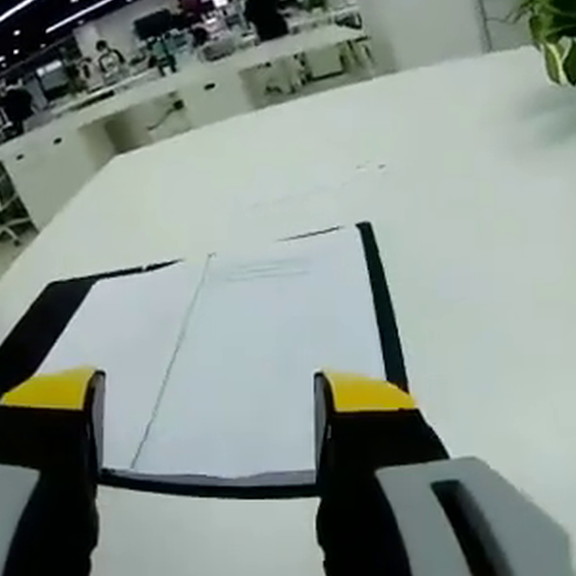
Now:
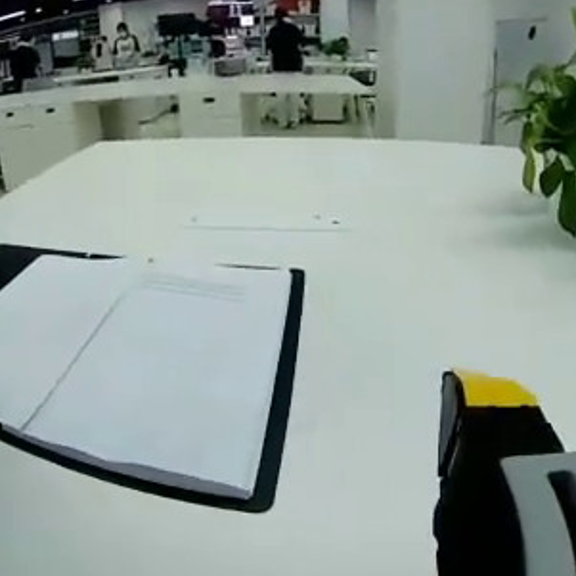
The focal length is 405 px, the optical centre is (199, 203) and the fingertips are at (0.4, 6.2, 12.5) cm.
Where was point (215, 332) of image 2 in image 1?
[302, 308]
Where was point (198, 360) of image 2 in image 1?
[295, 343]
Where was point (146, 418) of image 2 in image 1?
[261, 419]
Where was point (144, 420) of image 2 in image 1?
[260, 422]
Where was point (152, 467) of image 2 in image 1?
[287, 472]
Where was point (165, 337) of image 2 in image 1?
[253, 329]
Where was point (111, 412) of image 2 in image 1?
[222, 423]
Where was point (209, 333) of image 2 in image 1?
[297, 312]
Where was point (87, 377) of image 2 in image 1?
[184, 394]
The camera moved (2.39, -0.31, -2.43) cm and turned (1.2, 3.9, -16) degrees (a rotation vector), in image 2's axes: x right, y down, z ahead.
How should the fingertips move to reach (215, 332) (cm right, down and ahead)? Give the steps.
In image 1: (302, 308)
Lens distortion: too large to triangulate
Estimated depth ~ 38.3 cm
Right of the camera ~ 1.6 cm
Down from the camera ~ 12.6 cm
Offset = (right, down, depth) - fingertips = (1.6, 12.6, 38.3) - (0.4, 6.2, 12.5) = (1.2, 6.4, 25.8) cm
Is that point where the fingertips would close? no
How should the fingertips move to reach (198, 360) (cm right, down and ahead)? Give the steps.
In image 1: (295, 343)
Lens distortion: too large to triangulate
Estimated depth ~ 34.6 cm
Right of the camera ~ -0.1 cm
Down from the camera ~ 14.2 cm
Offset = (right, down, depth) - fingertips = (-0.1, 14.2, 34.6) - (0.4, 6.2, 12.5) = (-0.5, 8.0, 22.1) cm
Is that point where the fingertips would close? no
